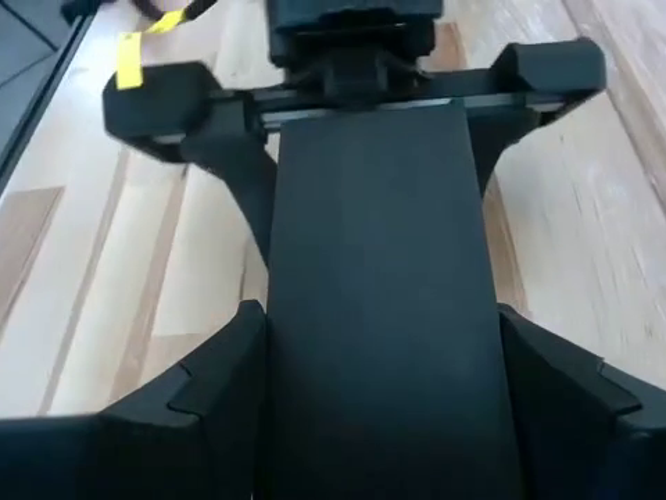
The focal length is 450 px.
- the surface at x=160, y=259 distance from the flat black plastic cover strip @ x=375, y=278: 174 millimetres
- depth to the flat black plastic cover strip @ x=375, y=278: 101 millimetres
- lens-to-surface at x=275, y=295 distance: 102 millimetres
- the surface at x=160, y=259 depth (from camera): 242 millimetres
